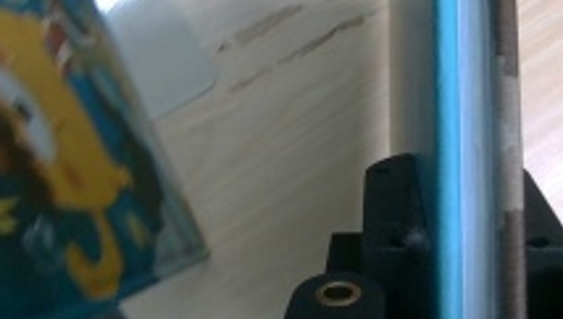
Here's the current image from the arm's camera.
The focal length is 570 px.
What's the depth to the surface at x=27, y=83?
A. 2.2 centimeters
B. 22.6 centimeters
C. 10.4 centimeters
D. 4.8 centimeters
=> B
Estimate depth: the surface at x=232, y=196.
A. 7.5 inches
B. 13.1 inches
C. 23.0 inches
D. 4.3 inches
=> B
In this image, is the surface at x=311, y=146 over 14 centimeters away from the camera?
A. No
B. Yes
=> B
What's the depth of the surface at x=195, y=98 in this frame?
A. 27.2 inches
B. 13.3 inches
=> B
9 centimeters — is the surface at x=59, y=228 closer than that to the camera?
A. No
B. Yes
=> A
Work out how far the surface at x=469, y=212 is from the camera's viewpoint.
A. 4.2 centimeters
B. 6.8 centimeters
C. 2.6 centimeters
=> B
